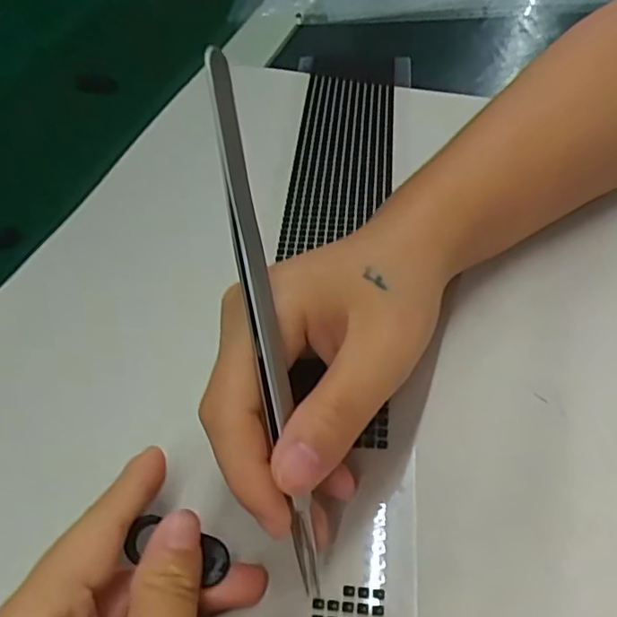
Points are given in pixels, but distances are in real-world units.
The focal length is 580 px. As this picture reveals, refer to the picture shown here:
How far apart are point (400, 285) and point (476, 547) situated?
8.7 cm

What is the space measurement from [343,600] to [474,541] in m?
0.05

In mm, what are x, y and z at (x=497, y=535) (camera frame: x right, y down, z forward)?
(61, 73, 187)

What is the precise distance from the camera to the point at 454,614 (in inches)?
6.86

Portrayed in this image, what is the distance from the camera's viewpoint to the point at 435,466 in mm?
203

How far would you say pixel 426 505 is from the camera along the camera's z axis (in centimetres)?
19.5

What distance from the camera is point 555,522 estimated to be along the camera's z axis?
0.617 ft

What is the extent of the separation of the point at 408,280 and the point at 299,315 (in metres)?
0.04

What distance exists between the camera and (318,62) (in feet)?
1.24

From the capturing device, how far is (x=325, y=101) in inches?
15.04

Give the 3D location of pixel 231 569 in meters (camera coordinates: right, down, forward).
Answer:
(-0.024, 0.080, 0.179)

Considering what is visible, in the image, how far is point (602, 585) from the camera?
175 millimetres

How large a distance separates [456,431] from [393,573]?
0.06 m

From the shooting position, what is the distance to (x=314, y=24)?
42.0cm

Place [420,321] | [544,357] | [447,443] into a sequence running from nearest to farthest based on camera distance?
[420,321], [447,443], [544,357]

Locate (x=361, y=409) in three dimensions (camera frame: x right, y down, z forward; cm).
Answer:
(1.5, 2.8, 16.1)

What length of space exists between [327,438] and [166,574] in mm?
58

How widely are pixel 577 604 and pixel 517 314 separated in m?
0.11

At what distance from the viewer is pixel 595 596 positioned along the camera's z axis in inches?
6.84

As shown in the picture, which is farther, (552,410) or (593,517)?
(552,410)

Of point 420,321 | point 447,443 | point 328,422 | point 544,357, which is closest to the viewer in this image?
point 328,422

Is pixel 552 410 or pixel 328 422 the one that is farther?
pixel 552 410

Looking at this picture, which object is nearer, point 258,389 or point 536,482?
point 258,389
